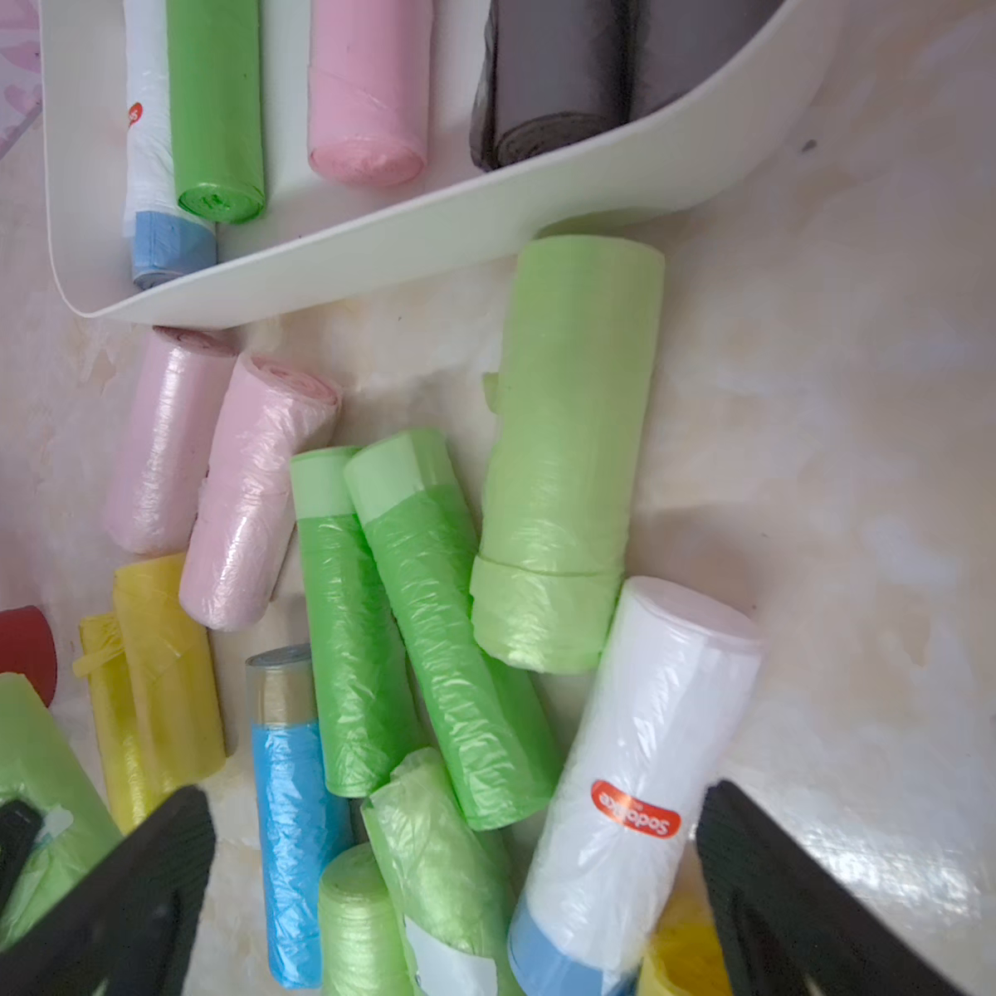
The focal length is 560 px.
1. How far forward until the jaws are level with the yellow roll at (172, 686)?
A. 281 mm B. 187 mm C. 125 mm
B. 187 mm
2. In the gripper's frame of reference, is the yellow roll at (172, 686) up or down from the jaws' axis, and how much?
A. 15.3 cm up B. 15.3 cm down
B. 15.3 cm down
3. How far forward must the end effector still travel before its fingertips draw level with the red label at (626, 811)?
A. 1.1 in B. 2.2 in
B. 2.2 in
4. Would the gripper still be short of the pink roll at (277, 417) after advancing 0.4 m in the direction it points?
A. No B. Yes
A. No
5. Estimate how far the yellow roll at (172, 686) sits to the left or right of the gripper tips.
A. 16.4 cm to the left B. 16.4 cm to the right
A. 16.4 cm to the left
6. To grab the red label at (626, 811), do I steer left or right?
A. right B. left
A. right
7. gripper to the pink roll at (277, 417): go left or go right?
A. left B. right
A. left
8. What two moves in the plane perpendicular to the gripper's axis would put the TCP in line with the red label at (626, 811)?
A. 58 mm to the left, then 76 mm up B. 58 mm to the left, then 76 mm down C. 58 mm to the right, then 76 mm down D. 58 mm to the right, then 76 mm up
C. 58 mm to the right, then 76 mm down
